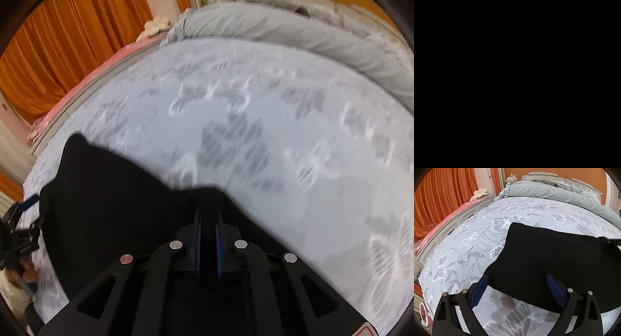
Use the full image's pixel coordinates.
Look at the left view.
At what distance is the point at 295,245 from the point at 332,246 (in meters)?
0.041

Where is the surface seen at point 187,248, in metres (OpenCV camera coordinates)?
(-0.011, 0.040, 0.079)

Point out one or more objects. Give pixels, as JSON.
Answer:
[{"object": "red-edged sticker", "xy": [366, 331]}]

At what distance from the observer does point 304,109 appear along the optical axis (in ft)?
0.656

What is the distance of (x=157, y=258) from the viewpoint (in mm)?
66

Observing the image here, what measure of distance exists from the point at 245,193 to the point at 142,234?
106 mm

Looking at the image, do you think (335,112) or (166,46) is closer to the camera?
(335,112)

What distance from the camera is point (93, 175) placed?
7.02 inches

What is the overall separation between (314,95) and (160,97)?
296 mm

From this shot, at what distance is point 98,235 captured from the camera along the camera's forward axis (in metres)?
0.133

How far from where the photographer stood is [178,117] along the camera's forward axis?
24.1 cm

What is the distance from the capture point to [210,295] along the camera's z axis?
0.315 ft

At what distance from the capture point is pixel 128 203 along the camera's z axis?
0.499ft

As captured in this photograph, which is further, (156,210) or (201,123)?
(201,123)

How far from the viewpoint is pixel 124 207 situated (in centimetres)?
15.0

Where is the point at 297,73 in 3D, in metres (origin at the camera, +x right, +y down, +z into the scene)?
(0.200, -0.224, 0.265)

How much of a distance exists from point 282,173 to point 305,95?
18.0 centimetres
